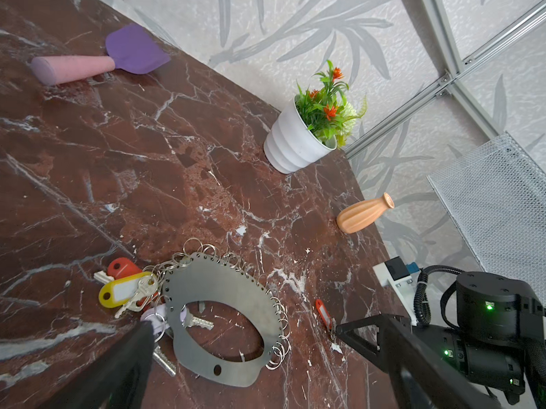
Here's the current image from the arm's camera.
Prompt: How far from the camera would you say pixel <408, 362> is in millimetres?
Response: approx. 78 millimeters

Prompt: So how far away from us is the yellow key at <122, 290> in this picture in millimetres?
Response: approx. 210 millimeters

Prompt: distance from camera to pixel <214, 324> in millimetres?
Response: approx. 267 millimeters

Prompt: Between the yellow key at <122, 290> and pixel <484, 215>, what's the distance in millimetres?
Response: approx. 802 millimeters

